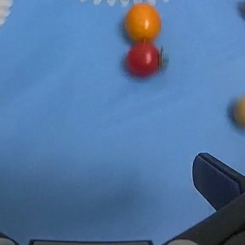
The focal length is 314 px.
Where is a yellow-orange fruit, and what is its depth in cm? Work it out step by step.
Location: (141, 22)
Edges: (123, 24), (161, 22)
Apparent span = √((161 − 123)² + (24 − 22)²) = 38 px
Real span ≈ 3.6 cm
Distance from the camera = focal length × real span / apparent span = 314 × 3.6 / 38 = 29.7 cm
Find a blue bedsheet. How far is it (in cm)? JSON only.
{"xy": [58, 117], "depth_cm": 27.9}
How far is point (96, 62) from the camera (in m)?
0.305
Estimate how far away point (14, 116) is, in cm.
28.7
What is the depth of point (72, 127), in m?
0.273
